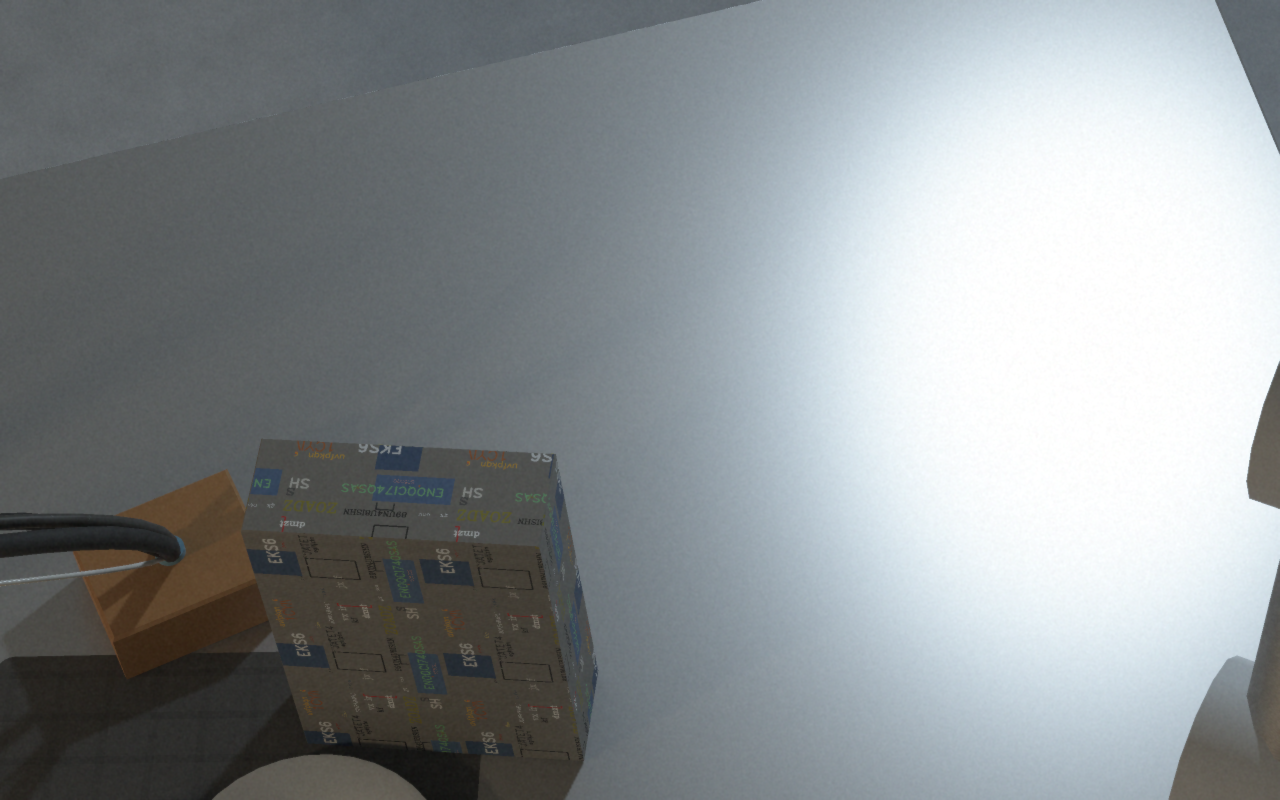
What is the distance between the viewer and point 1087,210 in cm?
253.9

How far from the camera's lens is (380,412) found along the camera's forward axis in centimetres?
250.0

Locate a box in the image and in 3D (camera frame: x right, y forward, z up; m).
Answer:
(424, 597), at (-0.118, 2.214, -0.108)

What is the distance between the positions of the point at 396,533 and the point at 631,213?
461 millimetres

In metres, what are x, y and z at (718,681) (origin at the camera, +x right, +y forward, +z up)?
(0.046, 2.363, -0.165)

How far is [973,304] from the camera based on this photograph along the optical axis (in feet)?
8.218

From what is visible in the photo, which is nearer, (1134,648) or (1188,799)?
(1188,799)

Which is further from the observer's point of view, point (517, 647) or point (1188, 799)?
point (517, 647)

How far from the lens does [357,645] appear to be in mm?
2265

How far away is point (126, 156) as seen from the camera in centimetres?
264.0

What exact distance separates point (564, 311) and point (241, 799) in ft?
1.297

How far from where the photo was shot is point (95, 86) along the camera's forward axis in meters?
3.779

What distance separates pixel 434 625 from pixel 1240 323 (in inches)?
22.27

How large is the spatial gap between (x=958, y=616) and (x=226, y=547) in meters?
0.435

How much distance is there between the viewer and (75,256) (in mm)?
2595

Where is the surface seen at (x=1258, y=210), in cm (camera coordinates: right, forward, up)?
(38.7, 252.6, 11.9)

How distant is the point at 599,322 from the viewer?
8.282ft

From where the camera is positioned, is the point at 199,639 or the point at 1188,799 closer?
the point at 1188,799
